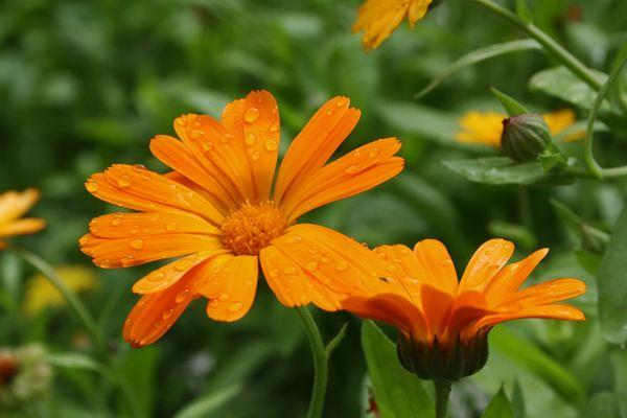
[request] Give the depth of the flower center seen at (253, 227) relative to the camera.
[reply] Somewhere near 26.7 centimetres.
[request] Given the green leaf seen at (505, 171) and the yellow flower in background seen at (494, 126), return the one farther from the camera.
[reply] The yellow flower in background, by depth.
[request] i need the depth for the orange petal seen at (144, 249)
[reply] The orange petal seen at (144, 249) sits about 24.7 centimetres away.
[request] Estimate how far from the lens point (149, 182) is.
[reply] 26.0 centimetres.
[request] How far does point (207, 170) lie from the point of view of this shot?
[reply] Its depth is about 27.1 centimetres.
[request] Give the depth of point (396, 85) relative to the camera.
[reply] Looks like 54.9 centimetres.
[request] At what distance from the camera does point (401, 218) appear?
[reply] Its depth is about 46.6 centimetres.
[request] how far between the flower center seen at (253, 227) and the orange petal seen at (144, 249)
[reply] 2.7 centimetres or so.
